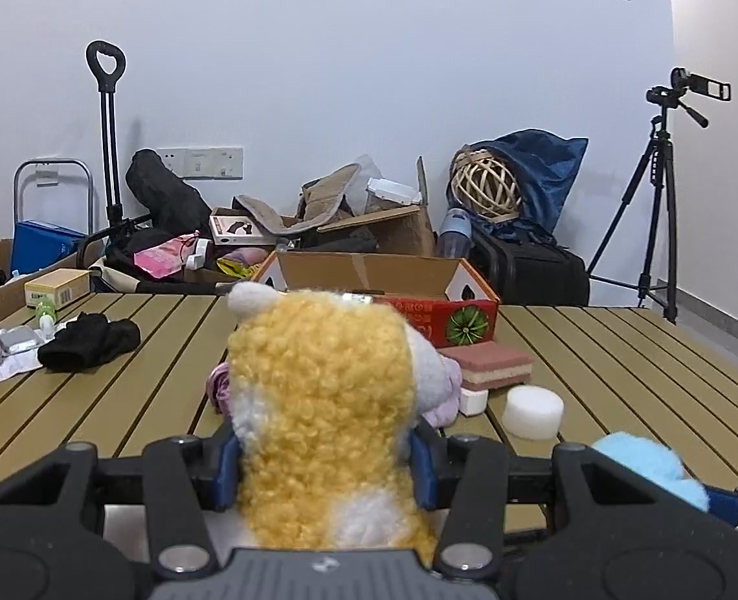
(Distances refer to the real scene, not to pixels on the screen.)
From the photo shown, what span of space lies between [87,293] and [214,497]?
86.0 cm

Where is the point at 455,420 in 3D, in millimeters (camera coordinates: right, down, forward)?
(91, 125, 487)

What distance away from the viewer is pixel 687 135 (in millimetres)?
2378

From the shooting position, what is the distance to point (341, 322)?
0.392 feet

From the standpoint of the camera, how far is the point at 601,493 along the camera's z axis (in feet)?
0.290

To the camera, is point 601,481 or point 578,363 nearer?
point 601,481

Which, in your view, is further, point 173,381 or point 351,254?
point 351,254

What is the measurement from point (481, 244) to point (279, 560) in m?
0.921

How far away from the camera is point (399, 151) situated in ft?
4.439

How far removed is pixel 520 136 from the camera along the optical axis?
3.996 ft

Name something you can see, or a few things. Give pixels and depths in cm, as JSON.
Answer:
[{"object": "black cloth", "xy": [89, 341], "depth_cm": 52.6}, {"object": "tripod", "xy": [655, 202], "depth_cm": 116.0}]

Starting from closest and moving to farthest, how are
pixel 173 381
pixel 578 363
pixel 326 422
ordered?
pixel 326 422, pixel 173 381, pixel 578 363

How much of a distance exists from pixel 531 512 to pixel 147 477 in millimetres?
337

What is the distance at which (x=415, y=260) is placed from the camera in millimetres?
855

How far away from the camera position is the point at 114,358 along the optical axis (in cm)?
56.3

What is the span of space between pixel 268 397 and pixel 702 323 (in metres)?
3.014

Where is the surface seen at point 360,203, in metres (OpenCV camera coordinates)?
(-0.019, -0.222, 1.105)

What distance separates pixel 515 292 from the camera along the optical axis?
1043 mm
